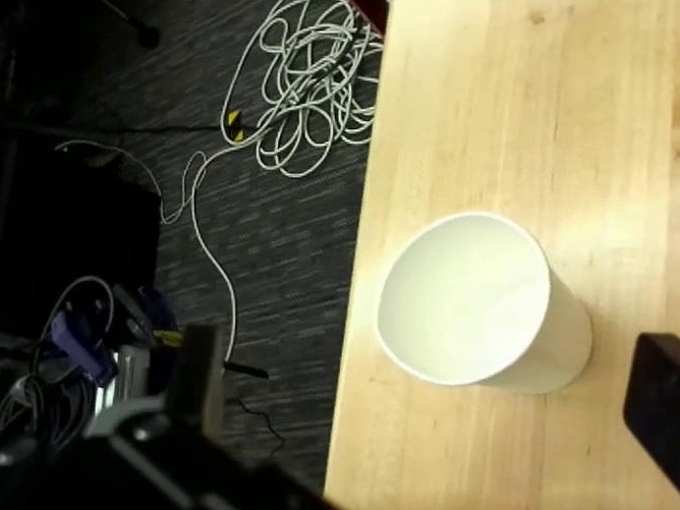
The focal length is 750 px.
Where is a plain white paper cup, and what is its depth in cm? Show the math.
Pixel: (483, 323)
Edges: (381, 291), (584, 309)
Size in the image = √((584 − 381)² + (309 − 291)²) = 204 px
True size ≈ 9.3 cm
Distance from the camera = focal length × true size / size in the image = 750 × 9.3 / 204 = 34.2 cm
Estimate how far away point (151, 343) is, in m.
0.80
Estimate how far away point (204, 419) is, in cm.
12.3
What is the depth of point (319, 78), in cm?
209.0
